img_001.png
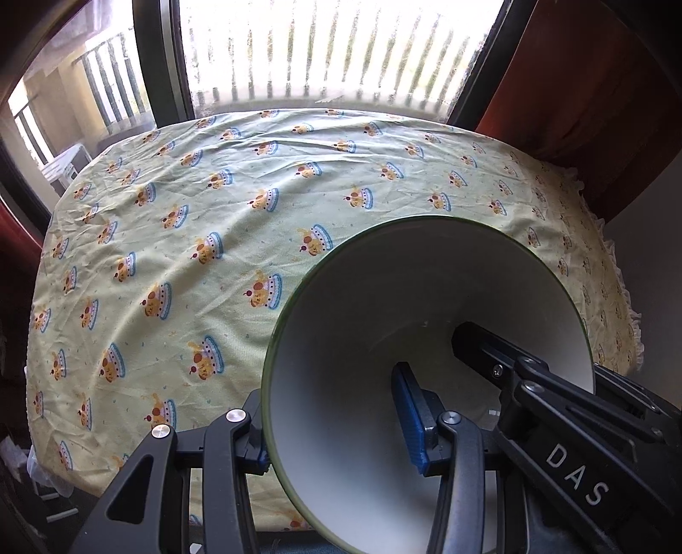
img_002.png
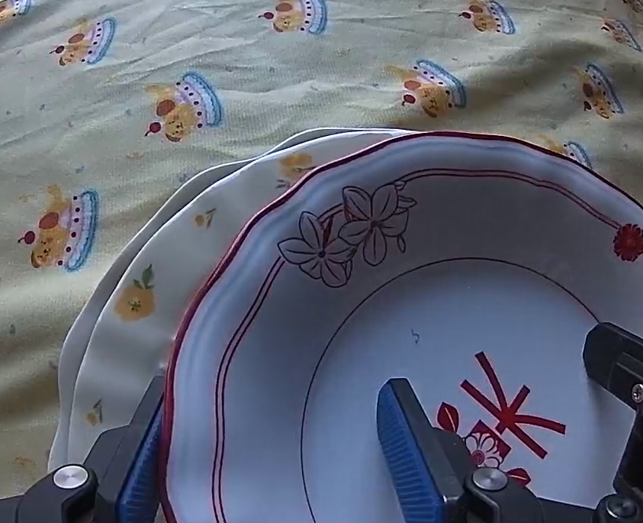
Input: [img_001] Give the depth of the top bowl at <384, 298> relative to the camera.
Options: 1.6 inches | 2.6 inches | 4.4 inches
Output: 4.4 inches
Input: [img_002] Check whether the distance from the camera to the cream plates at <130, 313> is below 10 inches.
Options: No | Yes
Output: Yes
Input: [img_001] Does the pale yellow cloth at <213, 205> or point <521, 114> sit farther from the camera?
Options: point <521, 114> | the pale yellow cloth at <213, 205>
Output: point <521, 114>
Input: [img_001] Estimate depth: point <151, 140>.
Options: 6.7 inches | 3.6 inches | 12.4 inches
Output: 12.4 inches
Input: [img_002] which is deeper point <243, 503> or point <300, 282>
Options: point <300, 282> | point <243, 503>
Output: point <300, 282>
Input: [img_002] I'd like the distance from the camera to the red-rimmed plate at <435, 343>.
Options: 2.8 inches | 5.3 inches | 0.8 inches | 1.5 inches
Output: 5.3 inches
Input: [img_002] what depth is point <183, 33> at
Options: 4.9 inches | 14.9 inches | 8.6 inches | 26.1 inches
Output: 8.6 inches
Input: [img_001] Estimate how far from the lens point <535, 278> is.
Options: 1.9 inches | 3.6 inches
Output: 3.6 inches
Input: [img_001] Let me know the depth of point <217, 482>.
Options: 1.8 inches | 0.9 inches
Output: 1.8 inches
